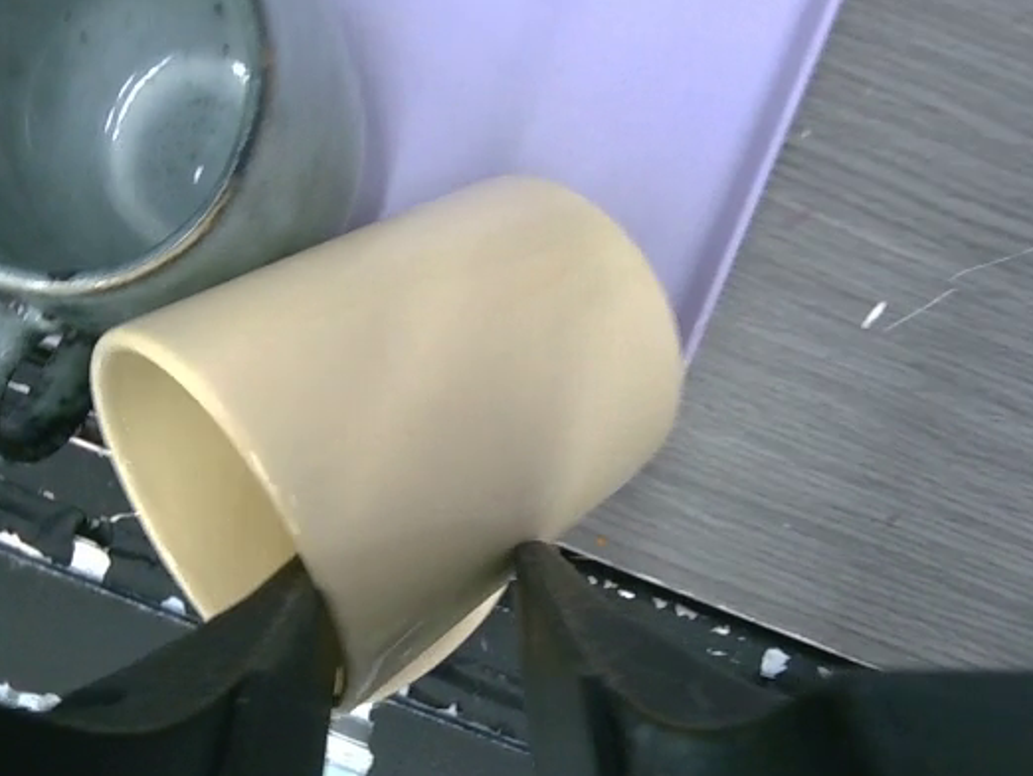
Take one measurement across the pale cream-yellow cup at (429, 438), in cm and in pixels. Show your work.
Real size ≈ 12.0 cm
Edges: (157, 548), (677, 340)
Apparent size = sqrt((677 - 157)^2 + (548 - 340)^2) = 560 px
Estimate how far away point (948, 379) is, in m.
0.219
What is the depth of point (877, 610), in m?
0.232
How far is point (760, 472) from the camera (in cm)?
22.7
